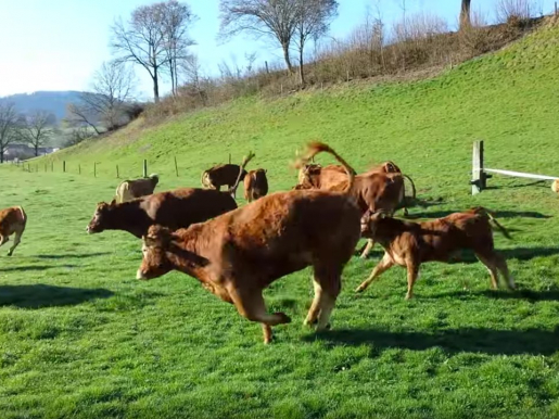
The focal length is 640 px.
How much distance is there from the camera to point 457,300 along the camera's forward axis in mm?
8890

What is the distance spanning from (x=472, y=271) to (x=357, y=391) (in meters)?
4.50

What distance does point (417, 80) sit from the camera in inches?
1820

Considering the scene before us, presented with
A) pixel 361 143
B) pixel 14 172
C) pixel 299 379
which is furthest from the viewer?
pixel 14 172

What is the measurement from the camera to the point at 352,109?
45.6 m

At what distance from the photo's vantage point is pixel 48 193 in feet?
108

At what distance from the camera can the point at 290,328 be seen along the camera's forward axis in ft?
26.8

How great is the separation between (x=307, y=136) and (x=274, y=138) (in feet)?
10.1

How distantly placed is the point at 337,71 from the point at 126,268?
143 ft

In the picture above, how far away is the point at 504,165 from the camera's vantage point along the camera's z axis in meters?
23.4

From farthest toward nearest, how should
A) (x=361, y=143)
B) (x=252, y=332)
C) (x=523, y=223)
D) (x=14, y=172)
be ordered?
1. (x=14, y=172)
2. (x=361, y=143)
3. (x=523, y=223)
4. (x=252, y=332)

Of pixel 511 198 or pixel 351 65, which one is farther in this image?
pixel 351 65

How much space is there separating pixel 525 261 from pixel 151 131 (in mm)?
55672

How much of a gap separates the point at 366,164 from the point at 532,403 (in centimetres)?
2548

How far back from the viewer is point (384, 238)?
9.35 metres

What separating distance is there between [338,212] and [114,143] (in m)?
61.2

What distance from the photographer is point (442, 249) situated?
30.0 feet

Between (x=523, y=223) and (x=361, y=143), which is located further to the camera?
(x=361, y=143)

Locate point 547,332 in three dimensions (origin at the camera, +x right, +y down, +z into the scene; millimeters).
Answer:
(3193, 1468, 7532)

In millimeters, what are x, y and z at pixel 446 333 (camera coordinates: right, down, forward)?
(2018, 1500, 7687)

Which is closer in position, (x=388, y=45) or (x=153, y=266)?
(x=153, y=266)

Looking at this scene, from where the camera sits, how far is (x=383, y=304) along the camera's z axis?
8.94 meters

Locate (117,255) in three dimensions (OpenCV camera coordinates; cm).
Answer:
(-366, 105, 1478)
